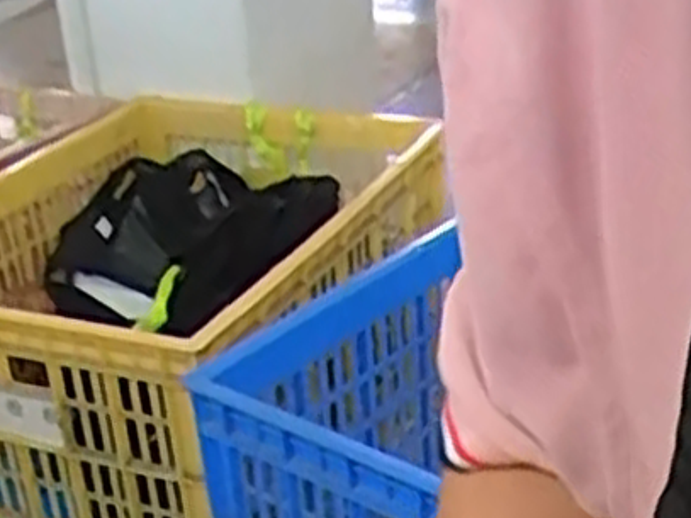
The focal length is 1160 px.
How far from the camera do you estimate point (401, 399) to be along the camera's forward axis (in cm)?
159.5

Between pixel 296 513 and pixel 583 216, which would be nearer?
pixel 583 216

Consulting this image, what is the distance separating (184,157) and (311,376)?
0.738 metres

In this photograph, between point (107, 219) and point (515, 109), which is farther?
point (107, 219)

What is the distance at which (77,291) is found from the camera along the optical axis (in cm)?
178.2

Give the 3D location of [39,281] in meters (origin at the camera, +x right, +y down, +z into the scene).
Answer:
(-0.489, 0.035, 1.840)

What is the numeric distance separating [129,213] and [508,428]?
63.87 inches

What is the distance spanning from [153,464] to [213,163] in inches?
28.12

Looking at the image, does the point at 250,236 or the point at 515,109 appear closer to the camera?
the point at 515,109

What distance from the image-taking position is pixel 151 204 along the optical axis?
6.357ft

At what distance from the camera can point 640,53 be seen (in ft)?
0.766

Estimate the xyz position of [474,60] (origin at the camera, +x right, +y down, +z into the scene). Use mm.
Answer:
(30, -46, 269)

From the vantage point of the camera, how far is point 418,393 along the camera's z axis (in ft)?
5.368

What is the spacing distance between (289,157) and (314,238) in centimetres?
56.9

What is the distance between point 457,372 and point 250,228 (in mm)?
1450

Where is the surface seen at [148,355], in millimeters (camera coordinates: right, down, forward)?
(-231, 113, 1346)

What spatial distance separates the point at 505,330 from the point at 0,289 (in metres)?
1.631

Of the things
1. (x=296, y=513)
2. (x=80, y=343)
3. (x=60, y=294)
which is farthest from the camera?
(x=60, y=294)

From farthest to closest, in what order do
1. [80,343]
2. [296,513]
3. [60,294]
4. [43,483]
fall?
[60,294], [43,483], [80,343], [296,513]

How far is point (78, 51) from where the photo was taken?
2.071 metres

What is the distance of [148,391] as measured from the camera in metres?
1.380

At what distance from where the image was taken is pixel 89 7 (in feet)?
6.774

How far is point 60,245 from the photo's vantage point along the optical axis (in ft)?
6.287
